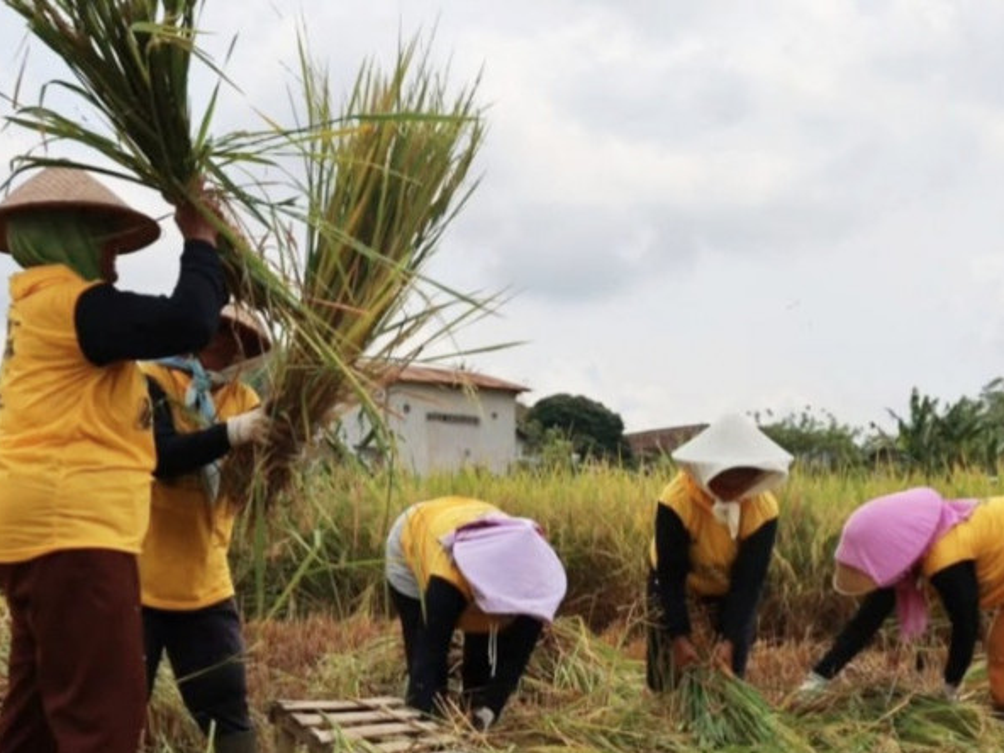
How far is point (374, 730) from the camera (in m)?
2.742
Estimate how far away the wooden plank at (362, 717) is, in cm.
289.4
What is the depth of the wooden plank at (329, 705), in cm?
303.6
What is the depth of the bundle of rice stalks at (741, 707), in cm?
360.9
